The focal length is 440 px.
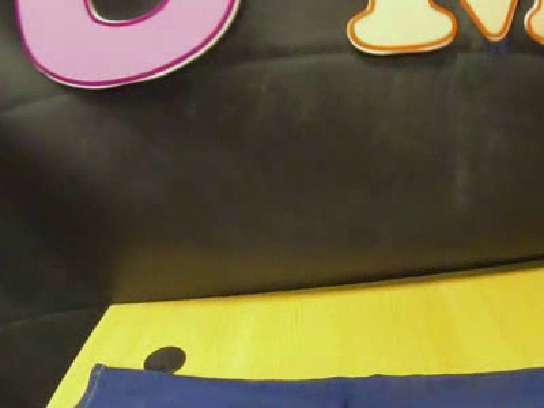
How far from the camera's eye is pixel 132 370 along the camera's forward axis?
46.4 centimetres

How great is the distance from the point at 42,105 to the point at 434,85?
435 mm

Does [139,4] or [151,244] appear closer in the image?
[139,4]

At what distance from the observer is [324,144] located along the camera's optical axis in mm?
451

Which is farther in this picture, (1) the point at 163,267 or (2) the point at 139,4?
(1) the point at 163,267

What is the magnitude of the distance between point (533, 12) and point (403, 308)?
418mm

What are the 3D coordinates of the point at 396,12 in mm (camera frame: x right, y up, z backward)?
(109, 214, -374)

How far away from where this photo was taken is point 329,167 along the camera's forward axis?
0.465 metres

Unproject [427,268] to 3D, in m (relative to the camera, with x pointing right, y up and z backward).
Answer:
(0.201, -0.094, -0.532)

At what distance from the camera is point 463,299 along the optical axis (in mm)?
480

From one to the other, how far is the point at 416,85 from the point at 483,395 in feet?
1.142

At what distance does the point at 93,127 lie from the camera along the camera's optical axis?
18.20 inches

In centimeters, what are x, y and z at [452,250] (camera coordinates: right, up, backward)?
(22.6, -6.6, -51.2)

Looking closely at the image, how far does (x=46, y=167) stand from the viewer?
49.2 centimetres

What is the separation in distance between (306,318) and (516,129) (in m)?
0.355

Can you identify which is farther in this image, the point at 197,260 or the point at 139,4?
the point at 197,260

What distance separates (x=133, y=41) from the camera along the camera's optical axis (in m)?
0.407

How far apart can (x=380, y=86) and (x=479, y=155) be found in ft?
0.472

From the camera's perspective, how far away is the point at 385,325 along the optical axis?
469 mm

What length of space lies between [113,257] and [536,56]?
1.915 ft

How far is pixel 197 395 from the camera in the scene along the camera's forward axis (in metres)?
0.405
